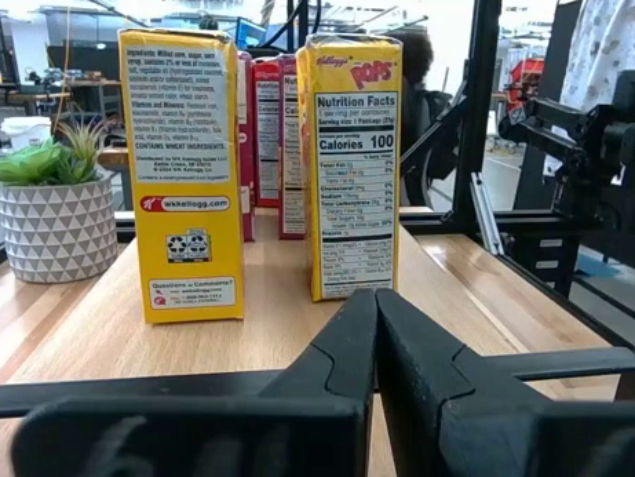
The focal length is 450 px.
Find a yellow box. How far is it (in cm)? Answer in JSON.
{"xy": [177, 62], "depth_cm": 16.7}
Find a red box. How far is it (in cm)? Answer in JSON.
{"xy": [266, 68], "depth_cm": 36.1}
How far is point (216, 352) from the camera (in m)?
0.18
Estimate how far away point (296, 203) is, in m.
0.31
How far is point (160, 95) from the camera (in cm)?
16.9
